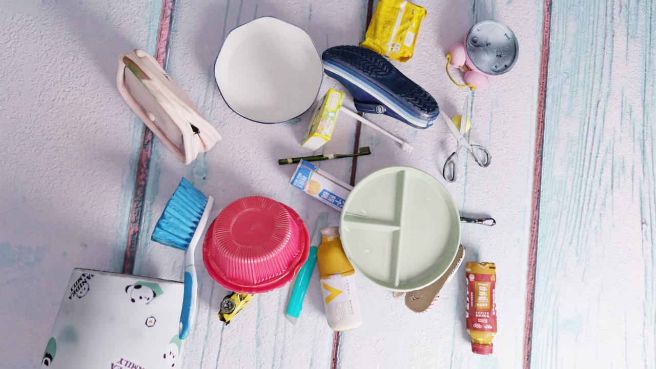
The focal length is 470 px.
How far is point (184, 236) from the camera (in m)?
0.723
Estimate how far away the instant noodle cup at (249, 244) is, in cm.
81.8
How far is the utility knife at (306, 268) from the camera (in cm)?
89.7
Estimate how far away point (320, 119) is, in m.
0.847
